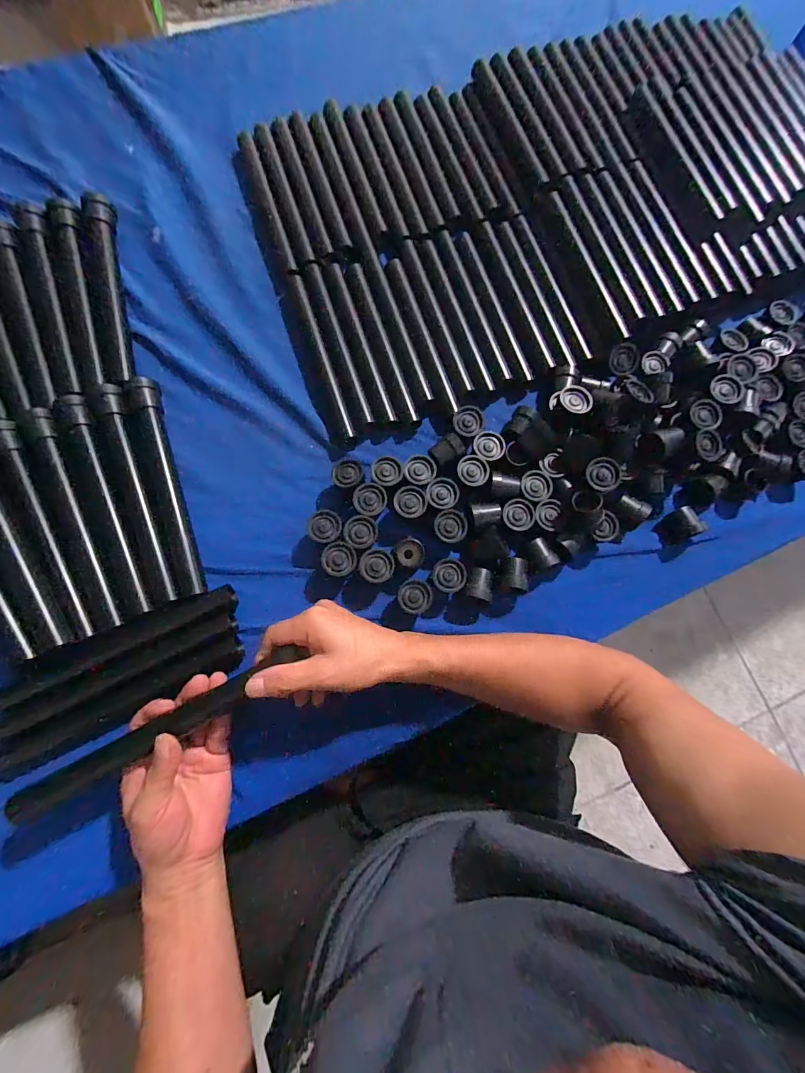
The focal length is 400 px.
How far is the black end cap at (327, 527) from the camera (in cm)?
43.0
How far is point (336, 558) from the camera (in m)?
0.409
